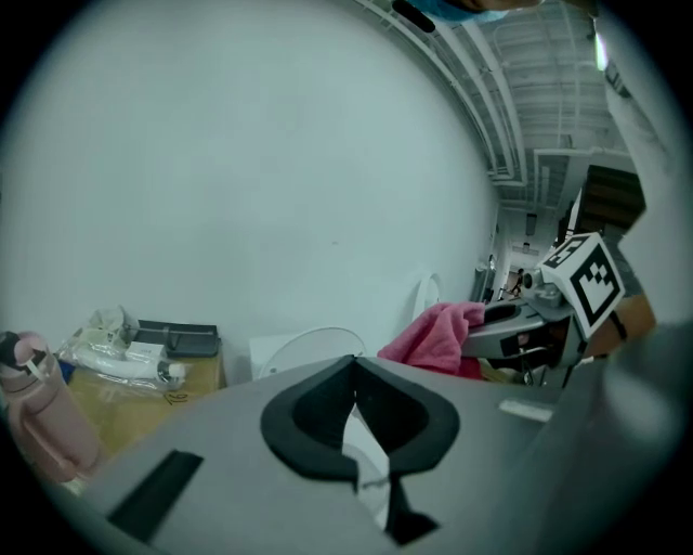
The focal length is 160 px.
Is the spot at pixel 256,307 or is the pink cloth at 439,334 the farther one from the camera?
The spot at pixel 256,307 is further away.
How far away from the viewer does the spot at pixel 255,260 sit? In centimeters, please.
Roughly 50 centimeters.
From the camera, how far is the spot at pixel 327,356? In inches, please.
About 18 inches from the camera.
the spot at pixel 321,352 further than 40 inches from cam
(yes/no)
No.
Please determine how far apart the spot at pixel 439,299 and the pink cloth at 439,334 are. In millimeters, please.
1183 millimeters
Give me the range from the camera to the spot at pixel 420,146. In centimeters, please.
The camera is 81 centimeters from the spot at pixel 420,146.
